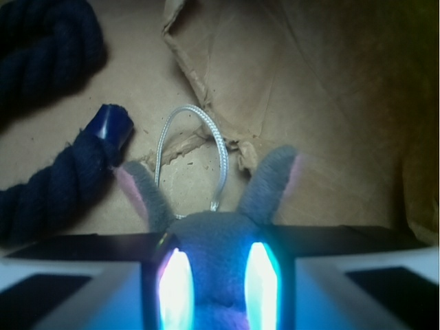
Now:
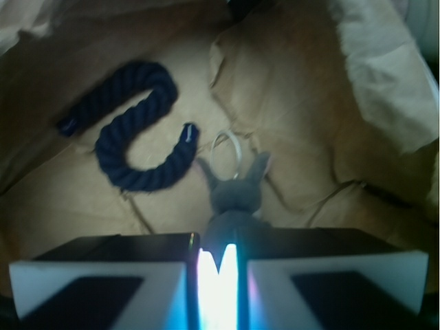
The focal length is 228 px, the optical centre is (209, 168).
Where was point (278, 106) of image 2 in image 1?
[293, 103]
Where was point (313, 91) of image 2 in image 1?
[353, 80]
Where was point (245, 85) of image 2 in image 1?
[234, 57]
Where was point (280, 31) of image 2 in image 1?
out of view
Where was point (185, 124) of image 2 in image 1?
[105, 106]
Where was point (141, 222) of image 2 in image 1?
out of view
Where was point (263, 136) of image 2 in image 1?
[265, 152]
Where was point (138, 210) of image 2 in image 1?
out of view
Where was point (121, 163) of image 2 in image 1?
out of view
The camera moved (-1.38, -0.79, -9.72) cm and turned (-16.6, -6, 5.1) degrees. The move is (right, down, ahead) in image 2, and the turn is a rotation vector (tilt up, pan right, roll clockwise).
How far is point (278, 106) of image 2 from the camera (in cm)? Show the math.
Match in image 1: (293, 103)
Lens distortion: small
Without the rotation = (293, 103) rotated by (16.6, 6, -5.1) degrees = (326, 7)
Parallax in y = 7 - 106 = -99 px
Pixels from centre = 7 - 168 = -161 px
Depth = (focal length * move down - pixels from centre * move ahead) / parallax = (228 * (-0.79) - (-161) * (-9.72)) / (-99) = (-180.12 - 1564.92) / (-99) = -1745.04 / (-99) = 17.6 cm
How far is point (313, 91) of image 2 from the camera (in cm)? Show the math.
Match in image 1: (353, 80)
Lens distortion: too large to triangulate
Depth by eye ≈ 16.7 cm
